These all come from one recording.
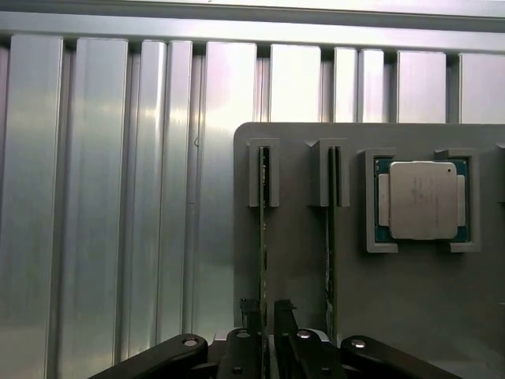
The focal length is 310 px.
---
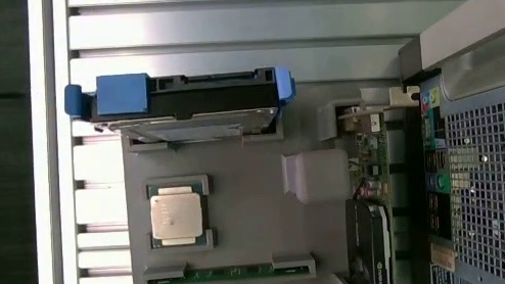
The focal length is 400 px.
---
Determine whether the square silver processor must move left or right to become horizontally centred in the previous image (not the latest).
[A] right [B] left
B
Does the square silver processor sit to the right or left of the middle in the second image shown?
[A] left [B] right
A
